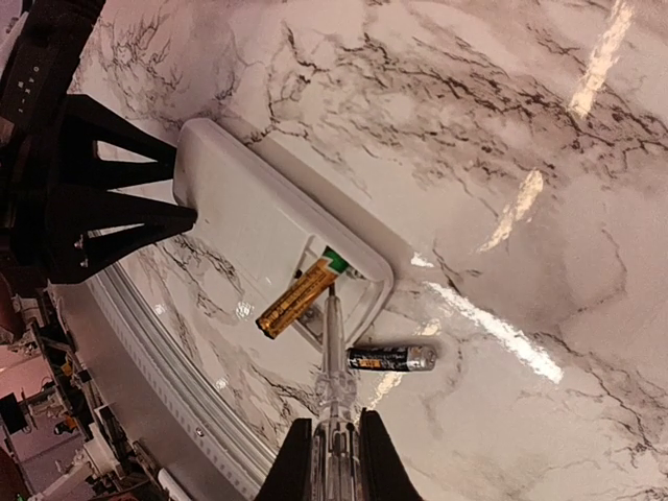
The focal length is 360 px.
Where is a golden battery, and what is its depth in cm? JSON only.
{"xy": [299, 299], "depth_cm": 13.2}
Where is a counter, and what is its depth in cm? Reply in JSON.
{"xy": [501, 125], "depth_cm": 10.1}
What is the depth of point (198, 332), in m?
0.250
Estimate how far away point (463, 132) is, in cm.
10.9
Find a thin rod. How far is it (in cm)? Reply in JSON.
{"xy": [332, 344], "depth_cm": 11.3}
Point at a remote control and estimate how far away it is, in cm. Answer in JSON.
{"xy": [261, 224], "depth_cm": 15.2}
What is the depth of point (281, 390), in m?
0.206
